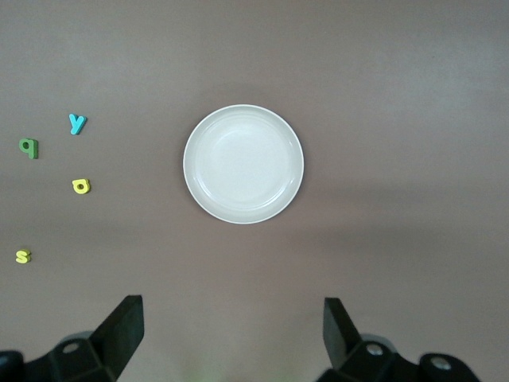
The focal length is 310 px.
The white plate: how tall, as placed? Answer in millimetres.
about 18 millimeters
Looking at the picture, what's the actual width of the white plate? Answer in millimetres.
about 198 millimeters
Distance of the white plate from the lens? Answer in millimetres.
about 526 millimeters
